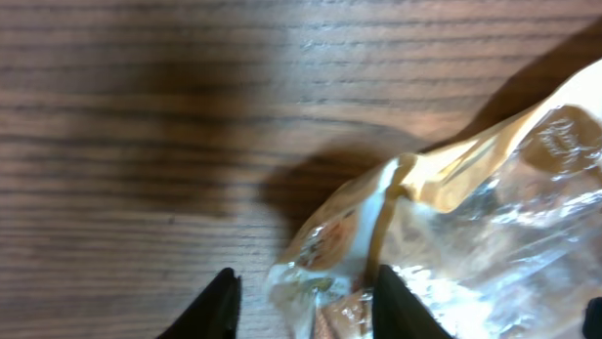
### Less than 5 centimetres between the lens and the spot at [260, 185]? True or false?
False.

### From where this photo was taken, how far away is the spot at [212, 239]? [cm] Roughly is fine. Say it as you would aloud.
Twelve centimetres.

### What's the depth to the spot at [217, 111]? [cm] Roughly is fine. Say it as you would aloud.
Ten centimetres.

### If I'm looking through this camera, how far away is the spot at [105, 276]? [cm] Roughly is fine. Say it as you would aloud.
Eleven centimetres.

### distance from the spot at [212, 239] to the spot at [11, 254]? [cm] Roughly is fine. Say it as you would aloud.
Seven centimetres.

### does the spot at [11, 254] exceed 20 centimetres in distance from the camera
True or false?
False.

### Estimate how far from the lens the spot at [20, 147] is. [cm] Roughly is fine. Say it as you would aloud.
Ten centimetres.

